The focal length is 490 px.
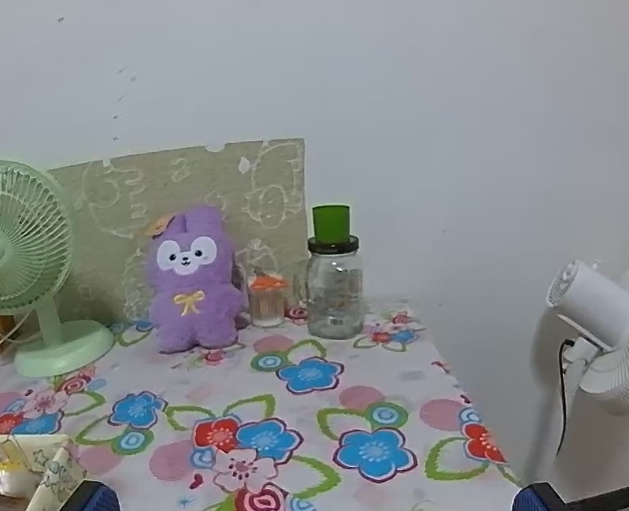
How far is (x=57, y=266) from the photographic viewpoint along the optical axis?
22.80 inches

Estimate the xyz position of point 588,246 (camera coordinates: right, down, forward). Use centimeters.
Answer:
(52.8, -3.9, 83.8)

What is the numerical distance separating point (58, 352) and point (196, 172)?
1.154 feet

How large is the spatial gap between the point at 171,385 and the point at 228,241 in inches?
9.64

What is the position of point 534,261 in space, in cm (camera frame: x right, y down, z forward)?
(40.6, -0.3, 83.9)

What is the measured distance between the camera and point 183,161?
750 millimetres

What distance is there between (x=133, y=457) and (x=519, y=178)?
73.7 cm

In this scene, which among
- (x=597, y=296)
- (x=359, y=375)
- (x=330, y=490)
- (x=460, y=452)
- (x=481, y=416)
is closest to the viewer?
(x=330, y=490)

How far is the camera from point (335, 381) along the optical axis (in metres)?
0.575

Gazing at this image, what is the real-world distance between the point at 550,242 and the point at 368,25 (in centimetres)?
50.1

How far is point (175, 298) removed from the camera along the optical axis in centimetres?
67.0

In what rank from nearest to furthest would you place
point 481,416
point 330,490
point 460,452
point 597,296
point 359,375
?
point 330,490
point 460,452
point 359,375
point 597,296
point 481,416

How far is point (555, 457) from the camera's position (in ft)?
3.156

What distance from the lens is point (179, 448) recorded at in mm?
457

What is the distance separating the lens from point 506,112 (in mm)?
764

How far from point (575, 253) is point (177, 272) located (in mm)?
716

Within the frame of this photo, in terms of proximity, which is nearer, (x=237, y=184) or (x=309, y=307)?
(x=309, y=307)

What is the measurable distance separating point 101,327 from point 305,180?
15.89 inches

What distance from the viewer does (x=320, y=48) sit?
2.360ft

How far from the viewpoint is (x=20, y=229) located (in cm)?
53.6

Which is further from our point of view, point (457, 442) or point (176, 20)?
point (176, 20)

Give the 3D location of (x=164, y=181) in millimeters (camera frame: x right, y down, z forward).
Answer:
(-239, -125, 755)
